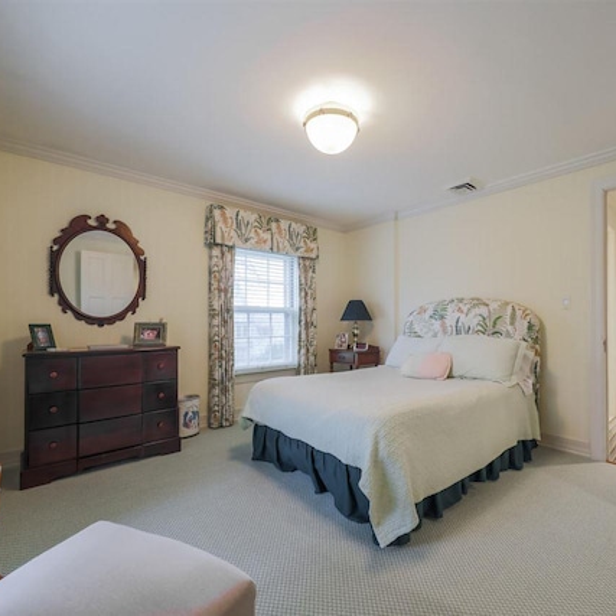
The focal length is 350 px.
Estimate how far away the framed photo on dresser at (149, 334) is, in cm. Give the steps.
Opposite edges: (133, 334), (166, 334)
Physical span: about 29.3 cm
Apparent span = 166 - 133 = 33 px
Distance = focal length * physical span / apparent span = 350 * 29.3 / 33 = 310.8 cm
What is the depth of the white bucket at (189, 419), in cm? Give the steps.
Opposite edges: (189, 394), (189, 437)
Physical span: about 40.6 cm
Apparent span = 437 - 394 = 43 px
Distance = focal length * physical span / apparent span = 350 * 40.6 / 43 = 330.5 cm
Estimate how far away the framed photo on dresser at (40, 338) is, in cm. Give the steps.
Opposite edges: (29, 345), (56, 345)
Physical span: about 19.6 cm
Apparent span = 56 - 29 = 27 px
Distance = focal length * physical span / apparent span = 350 * 19.6 / 27 = 254.1 cm
